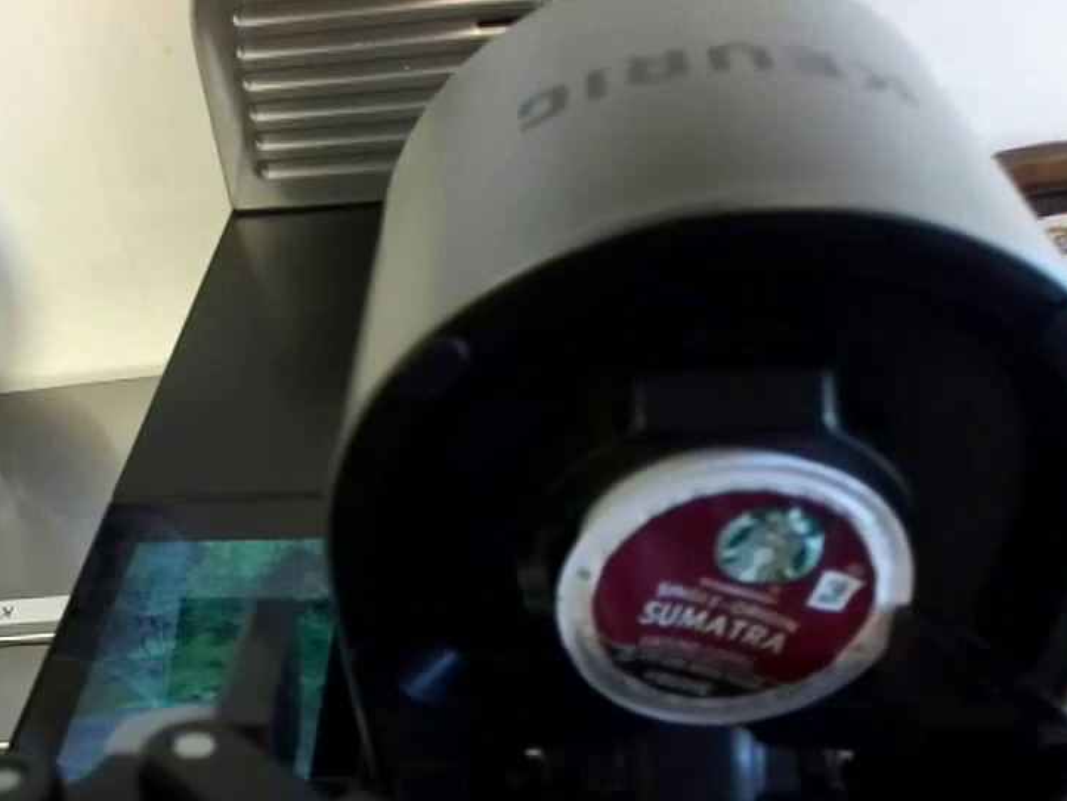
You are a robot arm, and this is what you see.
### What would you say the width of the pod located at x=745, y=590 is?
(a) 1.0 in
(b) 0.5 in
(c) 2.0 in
c

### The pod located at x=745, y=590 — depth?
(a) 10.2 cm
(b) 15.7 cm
b

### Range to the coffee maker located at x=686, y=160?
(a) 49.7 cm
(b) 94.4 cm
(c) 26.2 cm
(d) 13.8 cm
d

